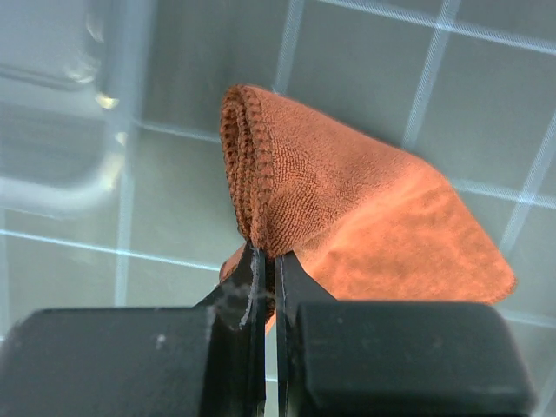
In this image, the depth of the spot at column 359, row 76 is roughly 24.7 centimeters.
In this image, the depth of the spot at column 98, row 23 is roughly 23.5 centimeters.
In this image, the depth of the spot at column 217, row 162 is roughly 26.5 centimeters.
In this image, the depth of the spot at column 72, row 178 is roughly 26.8 centimeters.
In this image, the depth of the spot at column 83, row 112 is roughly 25.3 centimeters.
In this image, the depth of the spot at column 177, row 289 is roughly 29.8 centimeters.
